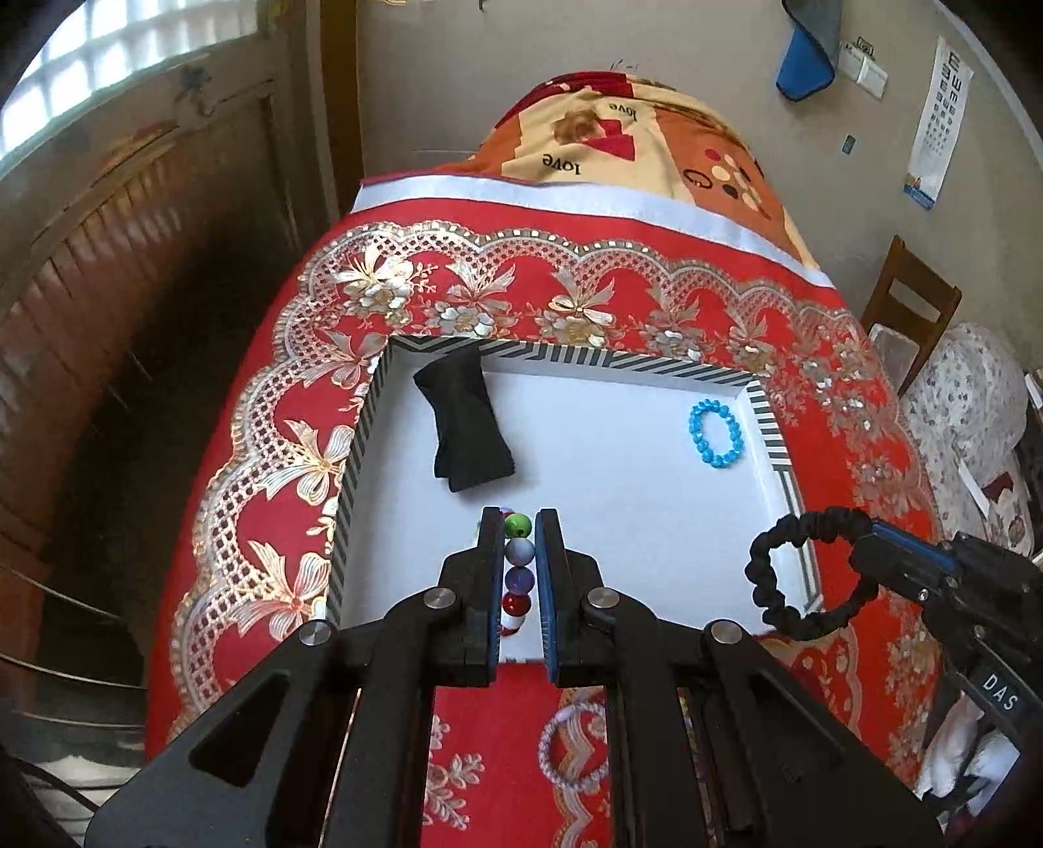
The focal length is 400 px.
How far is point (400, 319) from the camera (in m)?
0.363
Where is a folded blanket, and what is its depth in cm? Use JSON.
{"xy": [626, 144], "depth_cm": 45.0}
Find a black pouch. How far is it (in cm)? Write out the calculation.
Pixel: (467, 428)
Edge pixels: (440, 358), (479, 484)
Span in pixels = √((479 - 440)² + (484 - 358)²) = 132 px
Real span ≈ 9.4 cm
Distance = focal length × real span / span in pixels = 400 × 9.4 / 132 = 28.5 cm
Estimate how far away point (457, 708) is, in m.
0.196
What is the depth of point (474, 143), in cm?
63.9
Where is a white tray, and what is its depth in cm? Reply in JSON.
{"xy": [652, 483], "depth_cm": 29.2}
